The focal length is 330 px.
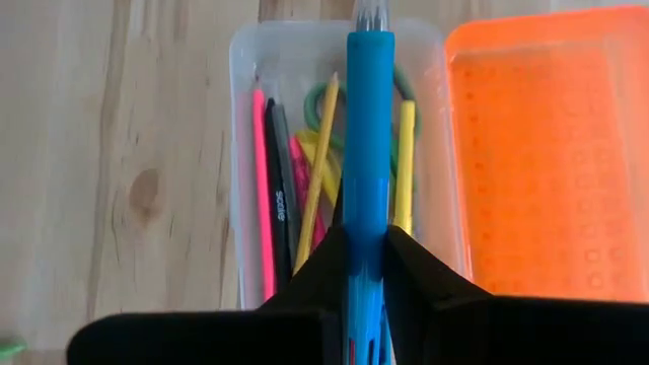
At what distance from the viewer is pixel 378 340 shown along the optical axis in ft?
0.339

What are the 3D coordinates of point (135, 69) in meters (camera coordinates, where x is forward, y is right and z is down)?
(0.222, -0.134, -0.078)

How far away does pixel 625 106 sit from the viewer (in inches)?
8.69

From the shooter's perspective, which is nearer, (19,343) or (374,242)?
(374,242)

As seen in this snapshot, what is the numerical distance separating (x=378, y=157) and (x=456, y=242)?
12.8 cm

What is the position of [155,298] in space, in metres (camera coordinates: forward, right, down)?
(0.209, -0.113, 0.074)

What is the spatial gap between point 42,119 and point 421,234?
26.2 centimetres

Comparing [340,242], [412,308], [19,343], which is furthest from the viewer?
[19,343]

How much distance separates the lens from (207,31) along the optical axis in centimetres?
22.9

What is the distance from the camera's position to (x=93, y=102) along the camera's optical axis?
8.57 inches

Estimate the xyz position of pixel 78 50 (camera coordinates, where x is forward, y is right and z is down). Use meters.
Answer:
(0.220, -0.171, -0.090)

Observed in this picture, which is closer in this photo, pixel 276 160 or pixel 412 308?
pixel 412 308

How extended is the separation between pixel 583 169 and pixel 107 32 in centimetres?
34.3

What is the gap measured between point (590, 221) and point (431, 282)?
22.4cm

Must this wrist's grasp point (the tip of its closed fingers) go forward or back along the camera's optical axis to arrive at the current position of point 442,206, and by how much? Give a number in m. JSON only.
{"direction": "forward", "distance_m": 0.099}

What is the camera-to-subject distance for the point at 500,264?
0.226 m

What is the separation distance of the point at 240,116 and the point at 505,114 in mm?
184

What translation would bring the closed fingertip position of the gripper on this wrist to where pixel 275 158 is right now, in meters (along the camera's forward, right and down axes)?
(0.102, -0.047, -0.034)

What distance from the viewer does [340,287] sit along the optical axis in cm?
6.6

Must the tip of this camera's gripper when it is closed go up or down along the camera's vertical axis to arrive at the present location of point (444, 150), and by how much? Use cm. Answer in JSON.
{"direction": "up", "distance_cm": 3.9}

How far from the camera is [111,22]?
22.4 cm

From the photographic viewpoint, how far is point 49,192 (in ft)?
0.689

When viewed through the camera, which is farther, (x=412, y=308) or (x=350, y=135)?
(x=350, y=135)

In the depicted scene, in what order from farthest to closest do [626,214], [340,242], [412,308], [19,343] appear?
[626,214]
[19,343]
[340,242]
[412,308]

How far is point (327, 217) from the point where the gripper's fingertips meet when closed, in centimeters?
10.6

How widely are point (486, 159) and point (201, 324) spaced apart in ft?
0.771

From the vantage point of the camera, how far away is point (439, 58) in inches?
8.21
